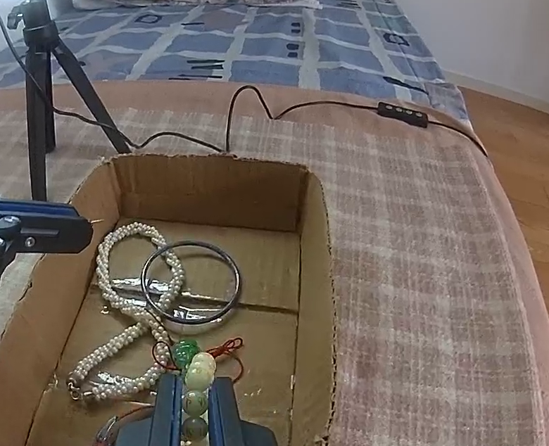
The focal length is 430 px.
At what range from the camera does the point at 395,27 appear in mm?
1030

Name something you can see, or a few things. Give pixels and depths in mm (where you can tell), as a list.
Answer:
- open cardboard box (317, 276): 271 mm
- white pearl necklace (103, 262)
- metal bangle (192, 290)
- pale green bead bracelet (197, 395)
- black tripod (42, 92): 342 mm

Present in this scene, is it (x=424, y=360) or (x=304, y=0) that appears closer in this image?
(x=424, y=360)

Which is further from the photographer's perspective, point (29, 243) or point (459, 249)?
point (459, 249)

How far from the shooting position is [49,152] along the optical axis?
1.481 feet

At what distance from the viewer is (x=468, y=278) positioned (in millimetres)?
335

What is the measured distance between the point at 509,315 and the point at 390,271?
0.350ft

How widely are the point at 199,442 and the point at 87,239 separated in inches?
4.97

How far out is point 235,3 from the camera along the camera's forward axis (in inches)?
41.78

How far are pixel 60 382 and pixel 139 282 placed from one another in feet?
0.31

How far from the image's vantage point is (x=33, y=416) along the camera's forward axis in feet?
0.69

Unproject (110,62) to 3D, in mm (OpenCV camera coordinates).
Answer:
(-279, -296, 699)

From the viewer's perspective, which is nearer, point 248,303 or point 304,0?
point 248,303

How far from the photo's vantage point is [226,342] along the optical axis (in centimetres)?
26.7

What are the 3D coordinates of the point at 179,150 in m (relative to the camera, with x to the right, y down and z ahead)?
(-0.100, -0.079, 0.454)

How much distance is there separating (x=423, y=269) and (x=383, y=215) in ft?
0.23

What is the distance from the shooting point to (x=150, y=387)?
24.1 centimetres

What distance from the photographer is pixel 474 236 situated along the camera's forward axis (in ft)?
1.23
